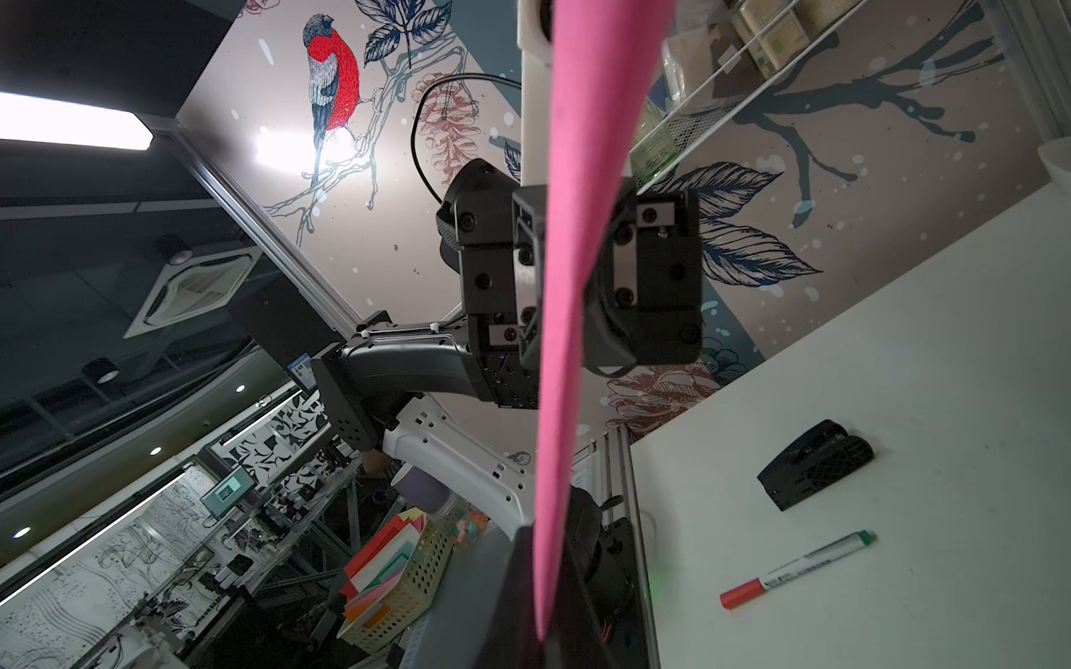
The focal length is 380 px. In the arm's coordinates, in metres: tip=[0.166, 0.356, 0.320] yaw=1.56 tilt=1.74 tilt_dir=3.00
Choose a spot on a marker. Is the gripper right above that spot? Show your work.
Marker: pixel (799, 570)
Going straight down, the gripper lands: below the image
Error right in the image ≈ 0.063 m
Error up in the image ≈ 0.205 m
Image right, in the arm's axes = (cos(yaw), sin(yaw)) = (cos(1.56), sin(1.56)) = (0.011, 1.000)
Image up, in the arm's axes = (-sin(yaw), cos(yaw)) = (-1.000, 0.011)
Move = error right × image right + error up × image up = 0.063 × (0.011, 1.000) + 0.205 × (-1.000, 0.011) = (-0.204, 0.065) m
Goal = tip + move = (0.166, 0.356) + (-0.204, 0.065) = (-0.038, 0.421) m
Length of the move = √((-0.204)² + 0.065²) = 0.214 m
Lined up (within 0.02 m)? 0.214 ≥ 0.02, so no
